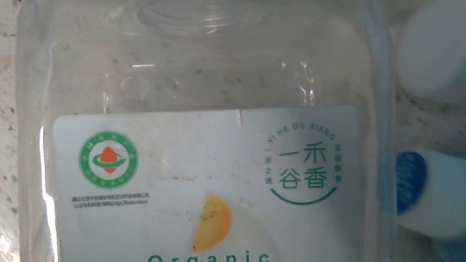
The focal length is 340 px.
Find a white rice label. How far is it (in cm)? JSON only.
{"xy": [206, 218], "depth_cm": 6.6}
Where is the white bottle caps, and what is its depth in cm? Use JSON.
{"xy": [443, 45], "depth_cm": 12.0}
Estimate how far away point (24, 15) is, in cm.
12.8
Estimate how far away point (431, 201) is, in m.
0.114
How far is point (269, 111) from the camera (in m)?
0.067
